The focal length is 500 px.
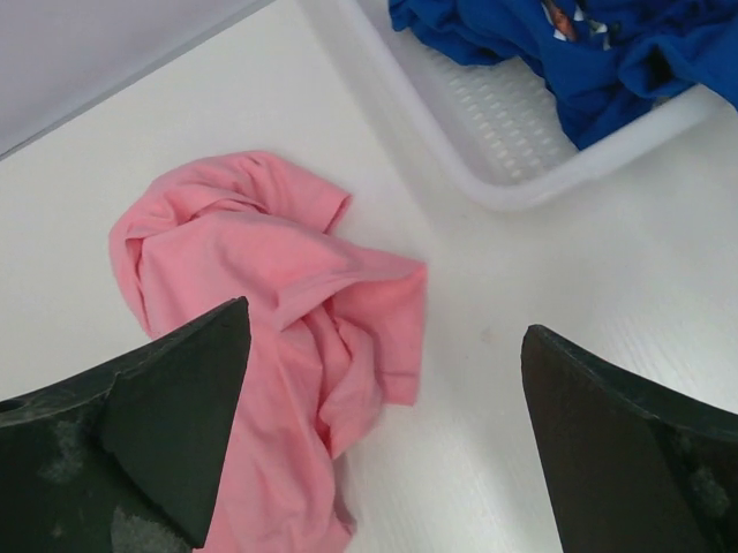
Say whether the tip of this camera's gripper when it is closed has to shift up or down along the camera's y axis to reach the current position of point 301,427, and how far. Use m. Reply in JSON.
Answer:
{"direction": "down", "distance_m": 0.087}

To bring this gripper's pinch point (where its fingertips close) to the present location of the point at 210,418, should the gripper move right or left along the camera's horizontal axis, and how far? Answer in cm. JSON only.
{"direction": "left", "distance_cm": 4.2}

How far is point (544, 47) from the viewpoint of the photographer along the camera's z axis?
306mm

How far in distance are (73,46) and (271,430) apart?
413 millimetres

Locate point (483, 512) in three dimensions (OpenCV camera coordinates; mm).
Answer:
(76, 157, 326)

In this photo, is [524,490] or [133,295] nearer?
[524,490]

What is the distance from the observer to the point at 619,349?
0.32 meters

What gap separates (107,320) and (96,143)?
0.19 meters

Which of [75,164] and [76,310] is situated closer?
[76,310]

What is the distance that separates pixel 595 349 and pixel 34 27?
0.54m

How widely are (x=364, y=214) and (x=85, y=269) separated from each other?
277 millimetres

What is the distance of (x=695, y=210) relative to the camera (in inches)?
12.99

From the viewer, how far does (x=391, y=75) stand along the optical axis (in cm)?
30.1

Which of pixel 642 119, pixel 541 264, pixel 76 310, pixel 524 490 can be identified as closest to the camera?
pixel 642 119

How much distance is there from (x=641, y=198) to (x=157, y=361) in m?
0.34

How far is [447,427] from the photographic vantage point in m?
0.34

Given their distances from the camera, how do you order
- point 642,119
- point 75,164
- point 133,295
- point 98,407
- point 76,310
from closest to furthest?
point 98,407, point 642,119, point 133,295, point 76,310, point 75,164

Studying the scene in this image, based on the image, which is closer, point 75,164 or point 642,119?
point 642,119

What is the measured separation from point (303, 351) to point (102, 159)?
1.045ft

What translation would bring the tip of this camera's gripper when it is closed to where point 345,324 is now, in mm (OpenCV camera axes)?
(-20, 18, 216)

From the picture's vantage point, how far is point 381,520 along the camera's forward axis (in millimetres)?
345

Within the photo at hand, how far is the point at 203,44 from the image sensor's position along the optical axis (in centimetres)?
49.8

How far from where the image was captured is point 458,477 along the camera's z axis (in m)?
0.34

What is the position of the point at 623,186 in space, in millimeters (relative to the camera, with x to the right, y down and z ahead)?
(182, -65, 348)

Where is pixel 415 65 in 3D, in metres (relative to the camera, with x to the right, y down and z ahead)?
(0.039, -0.176, 0.414)

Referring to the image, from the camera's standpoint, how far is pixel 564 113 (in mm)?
350

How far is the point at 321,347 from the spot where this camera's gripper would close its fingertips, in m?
0.21
